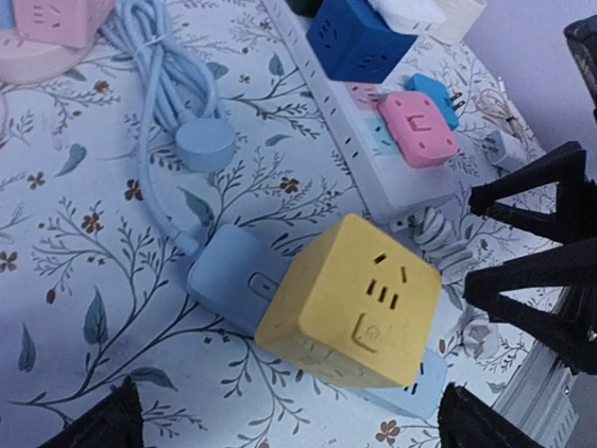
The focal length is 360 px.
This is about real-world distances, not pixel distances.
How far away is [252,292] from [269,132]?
13.4 centimetres

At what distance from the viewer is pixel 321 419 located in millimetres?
198

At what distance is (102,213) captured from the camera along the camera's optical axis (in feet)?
0.645

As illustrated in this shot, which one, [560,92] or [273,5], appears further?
[560,92]

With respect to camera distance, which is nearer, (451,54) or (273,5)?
(273,5)

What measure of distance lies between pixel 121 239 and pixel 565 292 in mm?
460

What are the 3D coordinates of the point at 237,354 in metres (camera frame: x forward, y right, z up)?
(0.197, -0.035, -0.075)

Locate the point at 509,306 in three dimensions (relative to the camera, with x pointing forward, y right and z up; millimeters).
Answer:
(142, 95, -37)

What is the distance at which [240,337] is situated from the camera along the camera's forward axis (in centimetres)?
20.1

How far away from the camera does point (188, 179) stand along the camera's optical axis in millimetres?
228

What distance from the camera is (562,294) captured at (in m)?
0.347

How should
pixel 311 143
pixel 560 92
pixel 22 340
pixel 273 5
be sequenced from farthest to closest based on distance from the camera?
pixel 560 92 → pixel 273 5 → pixel 311 143 → pixel 22 340

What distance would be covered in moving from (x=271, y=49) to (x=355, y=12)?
104mm

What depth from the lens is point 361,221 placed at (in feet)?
0.514

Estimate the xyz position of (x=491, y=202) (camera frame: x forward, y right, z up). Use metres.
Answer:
(0.201, 0.119, 0.014)

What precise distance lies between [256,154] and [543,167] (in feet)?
0.625

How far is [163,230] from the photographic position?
208 millimetres

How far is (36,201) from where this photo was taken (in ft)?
0.596

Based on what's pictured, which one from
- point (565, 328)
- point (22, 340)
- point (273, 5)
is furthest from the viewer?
point (273, 5)

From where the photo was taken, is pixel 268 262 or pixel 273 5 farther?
pixel 273 5

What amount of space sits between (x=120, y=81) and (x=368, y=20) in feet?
0.614

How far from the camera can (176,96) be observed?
23.0 centimetres

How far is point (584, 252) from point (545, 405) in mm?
268
